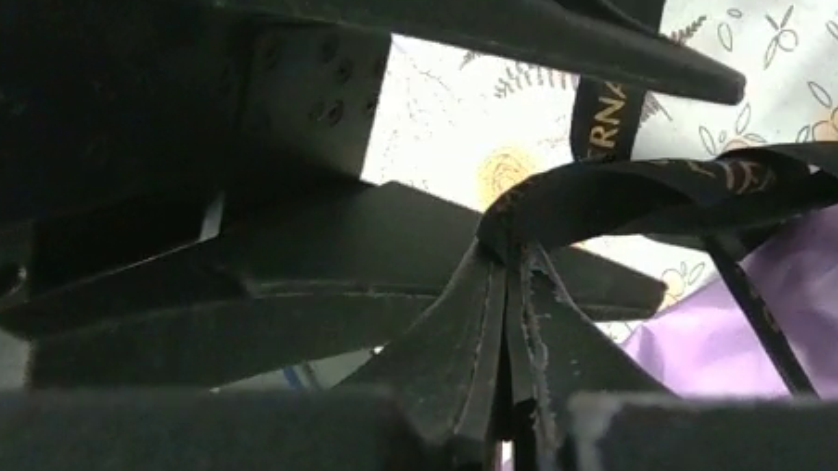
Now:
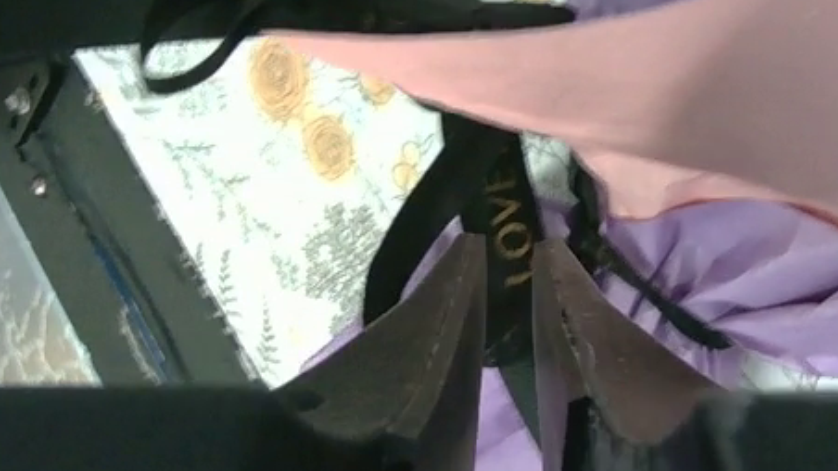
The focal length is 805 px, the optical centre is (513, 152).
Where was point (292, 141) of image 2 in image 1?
hidden
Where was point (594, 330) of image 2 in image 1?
on the gripper
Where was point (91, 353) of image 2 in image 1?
hidden
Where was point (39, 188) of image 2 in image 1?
hidden
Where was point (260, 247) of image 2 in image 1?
hidden
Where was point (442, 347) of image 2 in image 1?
on the gripper
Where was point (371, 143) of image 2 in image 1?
hidden
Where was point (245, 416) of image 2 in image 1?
on the gripper
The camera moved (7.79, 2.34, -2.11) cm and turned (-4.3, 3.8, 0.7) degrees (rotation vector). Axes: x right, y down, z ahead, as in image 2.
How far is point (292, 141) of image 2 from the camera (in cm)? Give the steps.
Match in image 1: hidden, so can't triangulate
Depth ≈ 35.0 cm
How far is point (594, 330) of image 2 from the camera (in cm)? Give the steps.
Match in image 1: it moves with the camera, so can't triangulate
Depth ≈ 9.5 cm
